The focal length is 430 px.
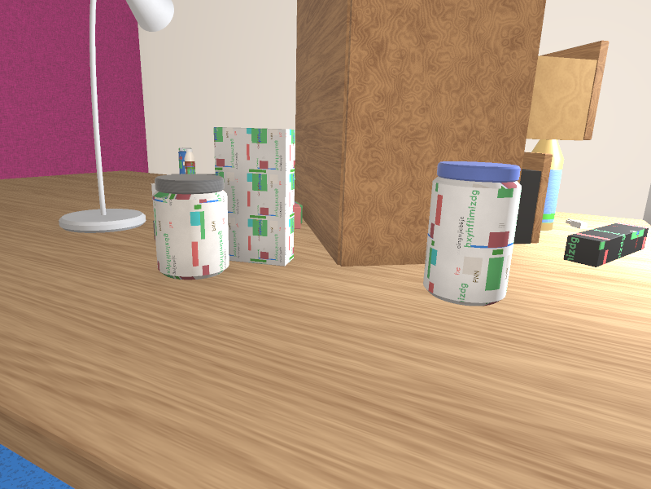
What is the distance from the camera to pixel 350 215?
0.546 metres

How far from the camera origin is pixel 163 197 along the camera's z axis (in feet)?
1.539

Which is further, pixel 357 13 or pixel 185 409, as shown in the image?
pixel 357 13

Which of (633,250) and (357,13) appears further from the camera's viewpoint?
(633,250)

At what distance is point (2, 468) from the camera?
132.6 cm

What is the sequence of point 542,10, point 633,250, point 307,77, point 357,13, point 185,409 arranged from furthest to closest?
point 307,77 > point 633,250 > point 542,10 > point 357,13 > point 185,409

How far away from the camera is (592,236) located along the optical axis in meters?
0.612

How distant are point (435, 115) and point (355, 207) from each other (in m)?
0.152

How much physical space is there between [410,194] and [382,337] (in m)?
0.243

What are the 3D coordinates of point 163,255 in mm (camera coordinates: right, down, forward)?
(-186, 13, 488)

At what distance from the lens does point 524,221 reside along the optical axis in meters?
0.630

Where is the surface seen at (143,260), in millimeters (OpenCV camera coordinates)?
(-239, 21, 561)

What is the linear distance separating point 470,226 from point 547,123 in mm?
289

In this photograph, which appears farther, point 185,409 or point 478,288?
point 478,288

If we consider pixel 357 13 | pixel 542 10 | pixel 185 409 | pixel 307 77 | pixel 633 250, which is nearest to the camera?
pixel 185 409

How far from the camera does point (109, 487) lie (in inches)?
8.74

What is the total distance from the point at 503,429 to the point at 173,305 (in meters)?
0.309

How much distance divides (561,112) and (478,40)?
0.575 feet

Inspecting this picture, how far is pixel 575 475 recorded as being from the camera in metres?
0.223

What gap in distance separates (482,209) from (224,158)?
0.315m

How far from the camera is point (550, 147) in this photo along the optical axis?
0.795m

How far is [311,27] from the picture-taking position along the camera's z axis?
0.728 m

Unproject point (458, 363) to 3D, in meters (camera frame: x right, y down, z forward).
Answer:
(0.103, 0.092, 0.330)
